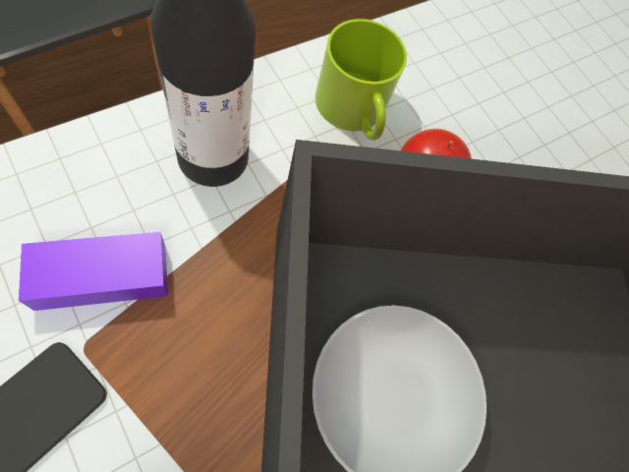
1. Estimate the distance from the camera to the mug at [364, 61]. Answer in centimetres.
58.2
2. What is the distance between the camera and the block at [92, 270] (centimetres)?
43.3
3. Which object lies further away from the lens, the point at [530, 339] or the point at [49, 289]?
point at [530, 339]
